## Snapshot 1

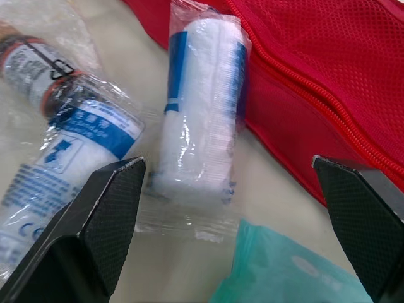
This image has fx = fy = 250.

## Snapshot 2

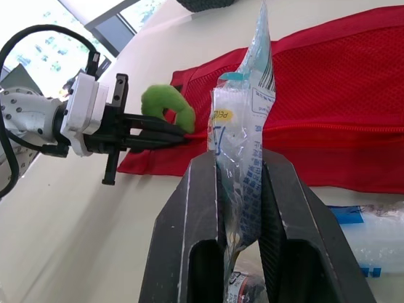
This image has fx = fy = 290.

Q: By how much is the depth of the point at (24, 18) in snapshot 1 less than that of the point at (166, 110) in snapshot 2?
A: 201 mm
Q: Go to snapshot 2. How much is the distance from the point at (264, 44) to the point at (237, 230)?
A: about 56 mm
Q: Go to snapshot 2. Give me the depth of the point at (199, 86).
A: about 355 mm
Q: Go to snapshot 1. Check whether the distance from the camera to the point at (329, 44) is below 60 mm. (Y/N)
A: N
